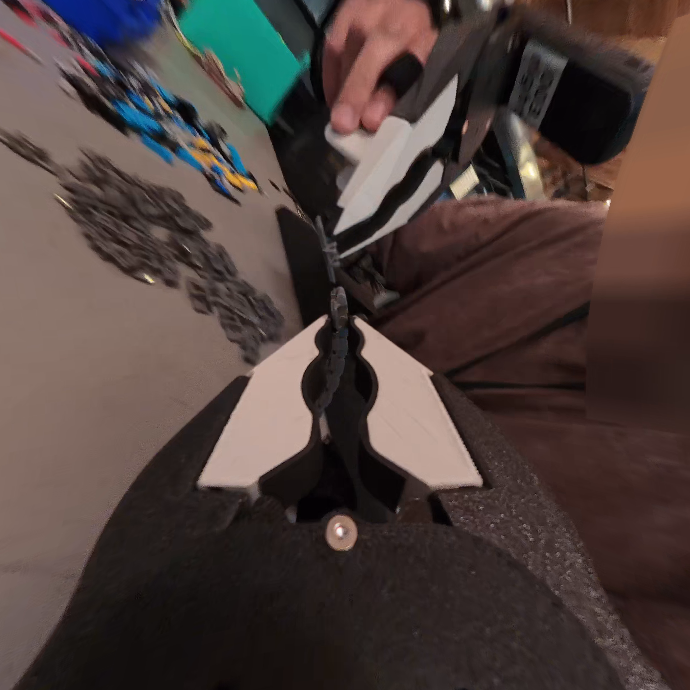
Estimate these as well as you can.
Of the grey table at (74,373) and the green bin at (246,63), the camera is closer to the grey table.
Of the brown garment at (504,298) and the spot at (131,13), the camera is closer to the brown garment at (504,298).
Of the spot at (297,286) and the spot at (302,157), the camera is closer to the spot at (297,286).
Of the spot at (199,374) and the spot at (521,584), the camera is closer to the spot at (521,584).
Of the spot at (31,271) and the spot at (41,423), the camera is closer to the spot at (41,423).
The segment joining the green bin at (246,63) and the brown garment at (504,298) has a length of 1441 mm.
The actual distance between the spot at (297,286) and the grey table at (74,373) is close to 288 mm.
